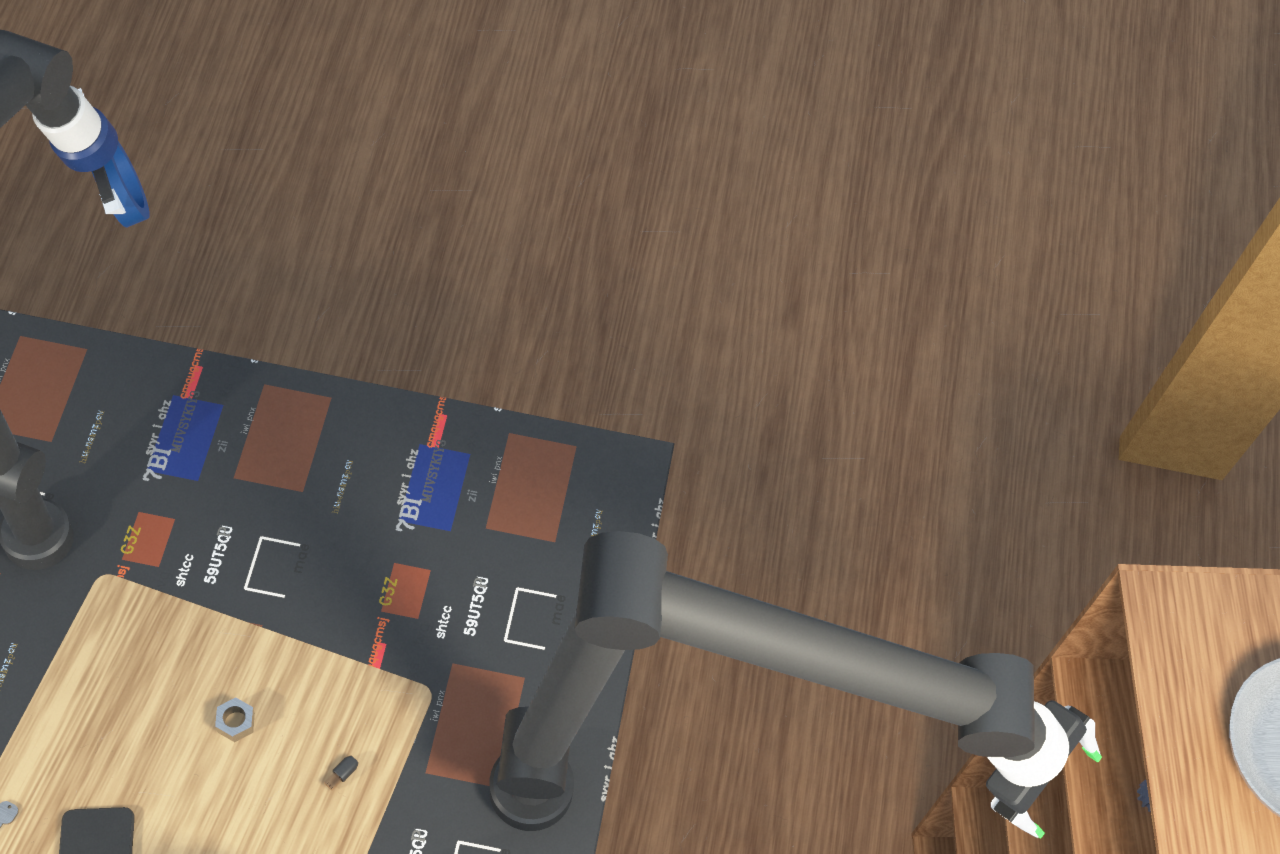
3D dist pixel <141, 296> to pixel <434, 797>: 5 ft
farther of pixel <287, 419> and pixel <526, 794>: Pixel <287, 419>
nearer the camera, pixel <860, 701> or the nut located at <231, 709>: The nut located at <231, 709>
